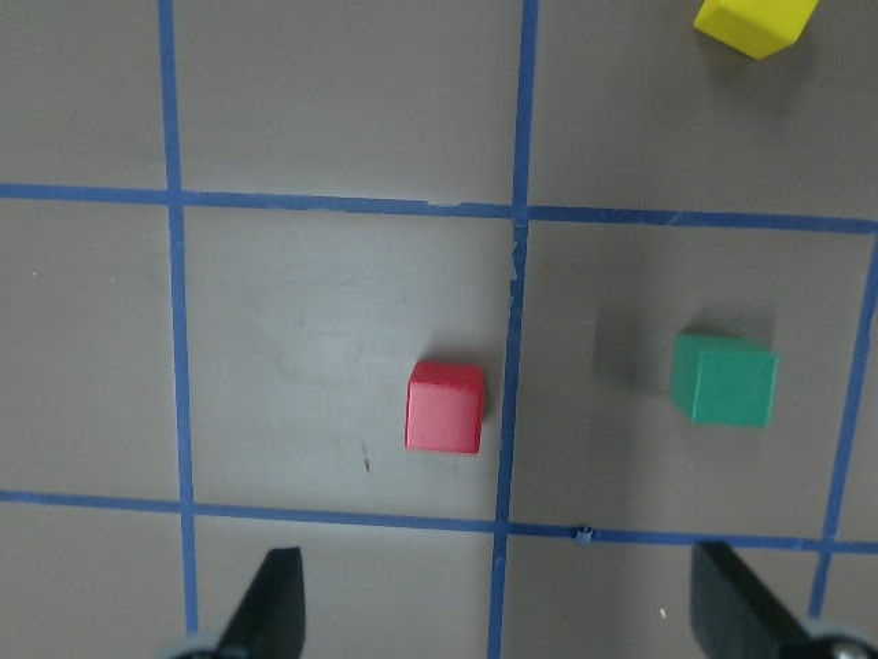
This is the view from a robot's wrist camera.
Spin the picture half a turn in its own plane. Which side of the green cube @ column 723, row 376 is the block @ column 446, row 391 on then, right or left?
right
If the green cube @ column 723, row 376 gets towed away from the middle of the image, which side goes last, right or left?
left
